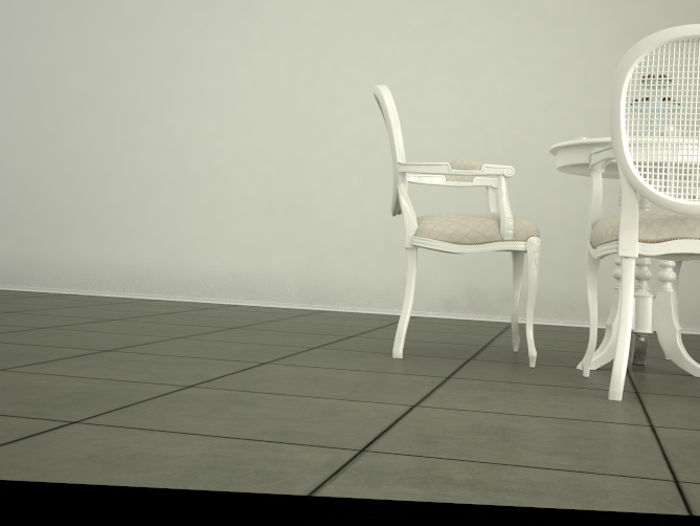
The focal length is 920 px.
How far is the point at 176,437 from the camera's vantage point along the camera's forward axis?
1869 millimetres

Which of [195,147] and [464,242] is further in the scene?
[195,147]

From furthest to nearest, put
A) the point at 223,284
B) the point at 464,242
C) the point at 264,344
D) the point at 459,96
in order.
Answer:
1. the point at 223,284
2. the point at 459,96
3. the point at 264,344
4. the point at 464,242

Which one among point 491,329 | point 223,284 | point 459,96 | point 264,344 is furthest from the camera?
point 223,284

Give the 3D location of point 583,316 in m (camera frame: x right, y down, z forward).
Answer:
(1.46, 0.34, 5.76)

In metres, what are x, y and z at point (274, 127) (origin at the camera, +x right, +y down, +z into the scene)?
(-0.51, -0.92, 6.26)

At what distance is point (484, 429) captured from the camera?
83.2 inches

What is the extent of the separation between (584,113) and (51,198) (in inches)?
148

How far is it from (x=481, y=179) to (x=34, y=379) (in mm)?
2078

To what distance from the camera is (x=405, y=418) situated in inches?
86.6

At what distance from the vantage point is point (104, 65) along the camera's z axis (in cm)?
657

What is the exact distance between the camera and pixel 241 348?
3.57 metres

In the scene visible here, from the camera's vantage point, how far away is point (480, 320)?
589 centimetres

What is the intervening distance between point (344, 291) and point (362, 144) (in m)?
0.99

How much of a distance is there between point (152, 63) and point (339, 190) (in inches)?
65.0

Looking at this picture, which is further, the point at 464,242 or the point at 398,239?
the point at 398,239

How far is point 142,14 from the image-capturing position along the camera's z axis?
256 inches

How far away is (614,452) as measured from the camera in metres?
1.92

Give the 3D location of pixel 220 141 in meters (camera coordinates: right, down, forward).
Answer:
(-0.89, -0.83, 6.36)

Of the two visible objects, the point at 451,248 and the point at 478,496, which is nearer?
the point at 478,496

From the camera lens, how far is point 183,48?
6424 millimetres

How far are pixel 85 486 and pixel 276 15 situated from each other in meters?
4.89

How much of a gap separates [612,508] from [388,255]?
15.1 ft
